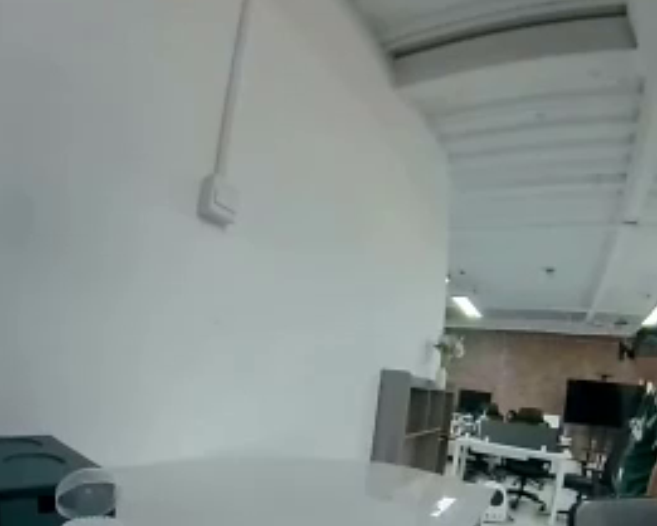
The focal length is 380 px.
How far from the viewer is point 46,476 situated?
30.0 cm

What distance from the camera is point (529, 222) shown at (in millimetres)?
3572

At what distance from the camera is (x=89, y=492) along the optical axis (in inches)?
12.25

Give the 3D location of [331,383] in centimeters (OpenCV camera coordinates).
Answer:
(1.4, 40.1, 123.5)

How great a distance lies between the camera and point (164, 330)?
0.706 meters

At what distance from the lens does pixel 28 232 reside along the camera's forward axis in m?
0.507

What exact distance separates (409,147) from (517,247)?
2.575 metres

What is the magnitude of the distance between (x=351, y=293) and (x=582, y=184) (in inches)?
98.32

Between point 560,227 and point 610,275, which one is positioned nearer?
point 560,227

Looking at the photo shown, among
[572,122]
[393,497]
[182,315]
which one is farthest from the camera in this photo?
[572,122]

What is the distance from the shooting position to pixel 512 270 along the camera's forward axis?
4.586 m

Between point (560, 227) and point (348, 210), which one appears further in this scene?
point (560, 227)

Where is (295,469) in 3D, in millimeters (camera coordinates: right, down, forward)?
(-65, 456, 758)

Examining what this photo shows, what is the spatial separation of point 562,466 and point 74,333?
176.97 inches

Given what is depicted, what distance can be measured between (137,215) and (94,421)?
39.5 cm

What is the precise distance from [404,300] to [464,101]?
1.326m

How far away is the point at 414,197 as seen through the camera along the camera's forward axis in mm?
2071

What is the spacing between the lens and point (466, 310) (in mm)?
4730

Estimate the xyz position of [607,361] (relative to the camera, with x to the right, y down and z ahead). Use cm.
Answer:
(362.9, 101.7, 434.8)

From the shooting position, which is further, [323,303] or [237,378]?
[323,303]

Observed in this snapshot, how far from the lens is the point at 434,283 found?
7.622 ft

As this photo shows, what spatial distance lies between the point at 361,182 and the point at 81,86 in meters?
1.065

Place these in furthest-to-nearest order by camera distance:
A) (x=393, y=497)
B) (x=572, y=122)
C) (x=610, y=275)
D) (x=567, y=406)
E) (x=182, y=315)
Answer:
(x=567, y=406)
(x=610, y=275)
(x=572, y=122)
(x=182, y=315)
(x=393, y=497)
